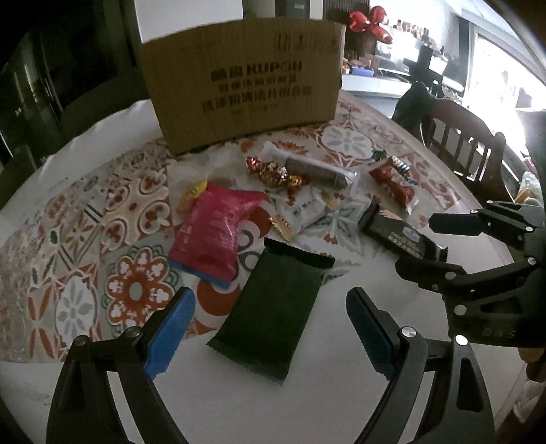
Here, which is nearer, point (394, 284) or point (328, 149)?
point (394, 284)

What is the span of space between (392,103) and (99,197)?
324.0 cm

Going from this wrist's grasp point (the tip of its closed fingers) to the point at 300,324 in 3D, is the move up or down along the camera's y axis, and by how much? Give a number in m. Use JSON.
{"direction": "down", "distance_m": 0.023}

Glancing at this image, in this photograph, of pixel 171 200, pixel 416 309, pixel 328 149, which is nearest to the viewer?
pixel 416 309

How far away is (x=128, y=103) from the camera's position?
41.6cm

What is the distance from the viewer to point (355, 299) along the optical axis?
9.9cm

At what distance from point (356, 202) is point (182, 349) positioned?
19.3 centimetres

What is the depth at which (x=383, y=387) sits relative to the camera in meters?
0.101

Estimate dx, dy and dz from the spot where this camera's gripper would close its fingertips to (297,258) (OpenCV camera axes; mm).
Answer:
(19, -16, 14)

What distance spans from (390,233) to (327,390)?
0.131 metres

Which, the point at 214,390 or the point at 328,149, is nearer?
the point at 214,390

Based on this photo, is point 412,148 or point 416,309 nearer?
point 416,309

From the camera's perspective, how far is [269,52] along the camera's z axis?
159 millimetres

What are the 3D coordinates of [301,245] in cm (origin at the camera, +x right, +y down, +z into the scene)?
(2.4, 1.0, 16.4)

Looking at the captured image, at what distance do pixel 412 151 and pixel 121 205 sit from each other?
39.5 centimetres

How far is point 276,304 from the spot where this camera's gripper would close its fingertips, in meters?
0.012

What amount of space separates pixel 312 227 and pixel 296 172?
0.060 meters

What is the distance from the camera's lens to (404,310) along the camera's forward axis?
131mm

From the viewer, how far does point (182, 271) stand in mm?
153

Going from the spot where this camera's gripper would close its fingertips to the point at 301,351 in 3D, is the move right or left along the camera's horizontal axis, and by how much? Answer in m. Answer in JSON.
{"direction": "right", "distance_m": 0.020}

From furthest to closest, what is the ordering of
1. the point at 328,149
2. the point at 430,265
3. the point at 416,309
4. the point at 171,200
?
1. the point at 328,149
2. the point at 171,200
3. the point at 416,309
4. the point at 430,265

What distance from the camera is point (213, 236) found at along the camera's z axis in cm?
14.8

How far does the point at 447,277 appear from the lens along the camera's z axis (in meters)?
0.088

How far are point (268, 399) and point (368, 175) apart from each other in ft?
0.746

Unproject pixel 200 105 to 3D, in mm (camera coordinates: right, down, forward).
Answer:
(-75, -137, 188)

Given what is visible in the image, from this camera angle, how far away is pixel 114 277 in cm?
14.8

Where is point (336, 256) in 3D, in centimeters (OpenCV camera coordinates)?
(5.1, 1.9, 15.8)
